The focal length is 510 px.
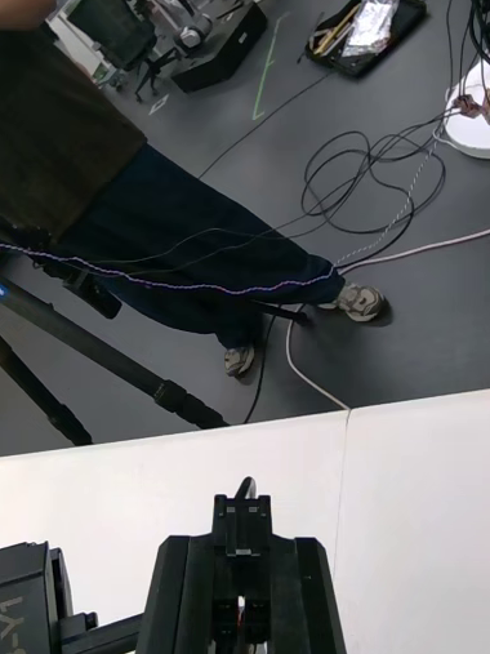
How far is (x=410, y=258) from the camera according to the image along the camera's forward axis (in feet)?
4.261

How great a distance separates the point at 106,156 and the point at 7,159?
20.3 cm

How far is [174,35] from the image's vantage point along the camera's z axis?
3.431 meters

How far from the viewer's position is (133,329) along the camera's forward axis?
2.371 m

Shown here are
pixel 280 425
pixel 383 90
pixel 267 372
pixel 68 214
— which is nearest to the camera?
pixel 280 425

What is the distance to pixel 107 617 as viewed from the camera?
0.539 m

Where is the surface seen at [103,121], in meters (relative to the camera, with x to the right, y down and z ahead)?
(-0.312, -0.455, 1.103)

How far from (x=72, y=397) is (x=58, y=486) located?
1.795m

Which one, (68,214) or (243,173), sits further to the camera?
(243,173)

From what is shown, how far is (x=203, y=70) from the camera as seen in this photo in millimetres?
3119

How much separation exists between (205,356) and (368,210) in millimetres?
771

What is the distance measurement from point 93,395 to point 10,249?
1.600m

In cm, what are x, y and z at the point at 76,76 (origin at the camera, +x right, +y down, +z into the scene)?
(-36.3, -54.0, 106.7)

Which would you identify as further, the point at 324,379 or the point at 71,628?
the point at 324,379

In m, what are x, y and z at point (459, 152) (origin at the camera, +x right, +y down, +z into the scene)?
(0.588, -0.477, 1.359)

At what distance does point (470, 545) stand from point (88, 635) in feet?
0.860

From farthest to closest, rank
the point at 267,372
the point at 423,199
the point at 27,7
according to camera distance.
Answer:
the point at 267,372 → the point at 423,199 → the point at 27,7

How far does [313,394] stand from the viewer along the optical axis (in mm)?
1367

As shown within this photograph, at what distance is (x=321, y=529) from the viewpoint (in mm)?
427

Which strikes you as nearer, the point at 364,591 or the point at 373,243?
the point at 364,591

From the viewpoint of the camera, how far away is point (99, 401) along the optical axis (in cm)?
226.0

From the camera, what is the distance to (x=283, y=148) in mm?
2133
